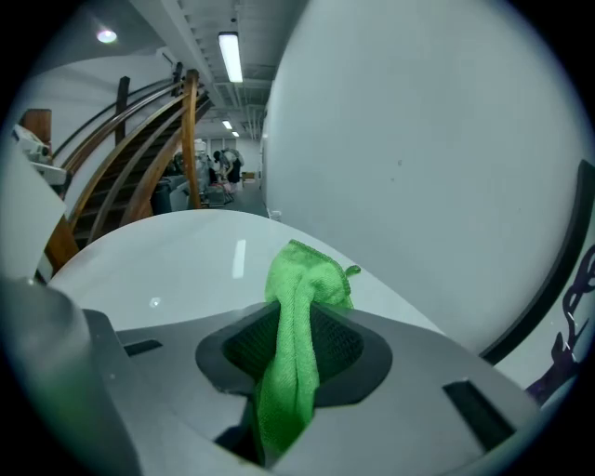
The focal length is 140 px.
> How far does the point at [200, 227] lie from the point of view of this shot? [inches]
The camera is 10.2 inches from the point at [200, 227].
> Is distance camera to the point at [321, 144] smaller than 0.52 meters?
Yes.
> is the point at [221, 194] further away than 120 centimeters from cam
Yes.
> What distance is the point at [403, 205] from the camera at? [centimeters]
I'd estimate 16.5 centimeters.
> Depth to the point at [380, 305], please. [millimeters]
134 millimeters, roughly.
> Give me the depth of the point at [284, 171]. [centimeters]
I'd estimate 86.5 centimeters.
